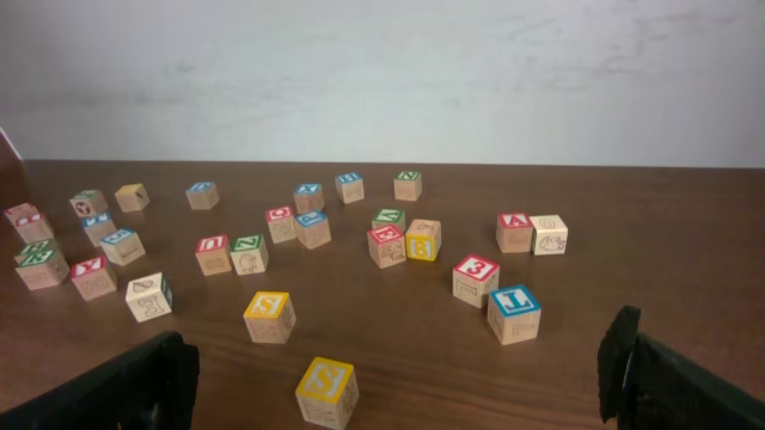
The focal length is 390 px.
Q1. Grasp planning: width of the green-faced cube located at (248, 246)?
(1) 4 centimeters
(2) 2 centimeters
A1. (1) 4 centimeters

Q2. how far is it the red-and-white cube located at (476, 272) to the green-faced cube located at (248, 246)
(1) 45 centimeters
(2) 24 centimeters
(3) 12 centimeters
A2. (2) 24 centimeters

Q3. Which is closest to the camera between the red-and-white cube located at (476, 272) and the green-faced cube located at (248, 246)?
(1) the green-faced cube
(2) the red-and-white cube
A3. (2) the red-and-white cube

